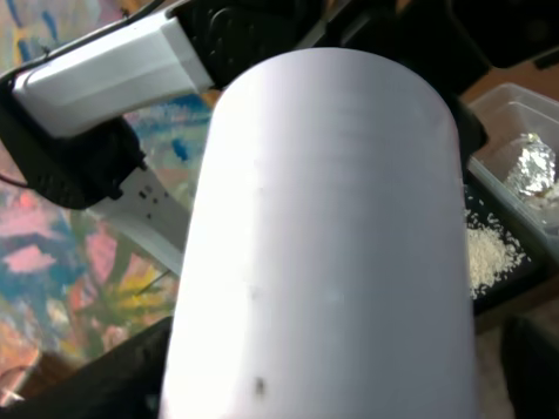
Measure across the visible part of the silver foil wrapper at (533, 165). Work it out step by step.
Physical size ≈ 5.1 cm
Edge pixels: (516, 163), (554, 168)
Size in pixels = √((554 − 516)² + (168 − 163)²) = 38 px
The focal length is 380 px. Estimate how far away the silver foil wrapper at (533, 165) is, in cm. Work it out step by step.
Depth = focal length × physical size ÷ size in pixels = 380 × 5.1 ÷ 38 = 51.0 cm
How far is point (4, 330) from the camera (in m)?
1.298
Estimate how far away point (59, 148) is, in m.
0.325
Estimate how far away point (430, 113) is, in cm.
8.9
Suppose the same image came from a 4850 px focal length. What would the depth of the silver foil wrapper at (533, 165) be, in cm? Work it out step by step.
Depth = focal length × physical size ÷ size in pixels = 4850 × 5.1 ÷ 38 = 650.9 cm
